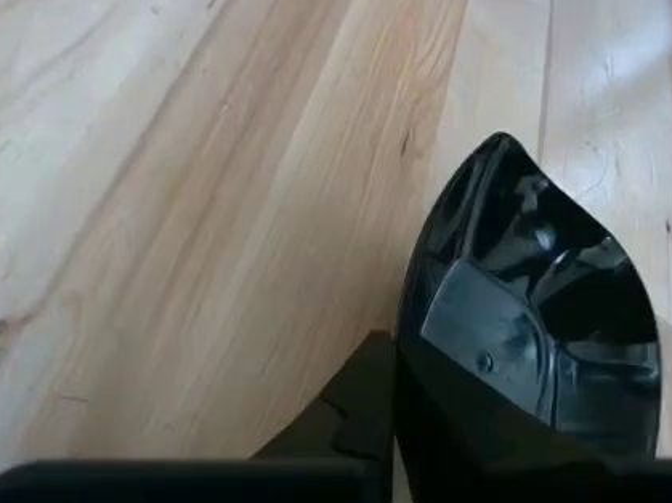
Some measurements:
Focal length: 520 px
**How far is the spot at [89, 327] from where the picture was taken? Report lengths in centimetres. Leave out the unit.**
10.4

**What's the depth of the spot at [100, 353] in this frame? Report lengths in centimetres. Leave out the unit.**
10.3

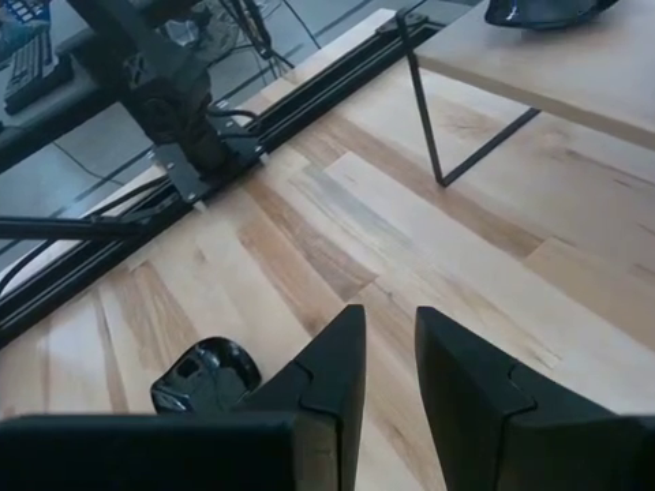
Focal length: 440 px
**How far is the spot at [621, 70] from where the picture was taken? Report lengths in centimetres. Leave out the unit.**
25.3

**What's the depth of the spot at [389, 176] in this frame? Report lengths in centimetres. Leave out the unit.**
49.6

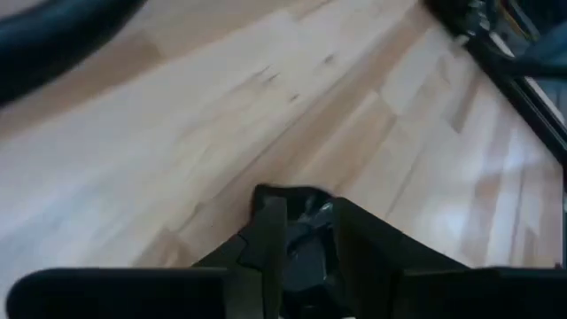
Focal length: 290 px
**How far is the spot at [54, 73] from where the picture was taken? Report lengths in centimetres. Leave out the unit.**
17.4

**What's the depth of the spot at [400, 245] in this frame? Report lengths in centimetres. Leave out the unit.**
6.8

